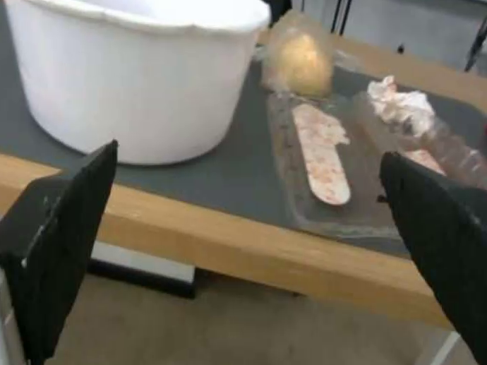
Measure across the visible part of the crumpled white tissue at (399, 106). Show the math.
Real size ≈ 5.2 cm
Opposite edges: (391, 124), (408, 91)
Size in pixels = √((408 - 391)² + (124 - 91)²) = 37 px
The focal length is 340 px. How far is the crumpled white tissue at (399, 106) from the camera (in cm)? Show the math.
Depth = focal length × real size / size in pixels = 340 × 5.2 / 37 = 47.8 cm
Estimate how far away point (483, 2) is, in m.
2.708
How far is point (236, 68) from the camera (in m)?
0.273
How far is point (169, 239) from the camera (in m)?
0.244
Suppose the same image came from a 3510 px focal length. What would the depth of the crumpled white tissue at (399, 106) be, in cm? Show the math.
Depth = focal length × real size / size in pixels = 3510 × 5.2 / 37 = 493.3 cm
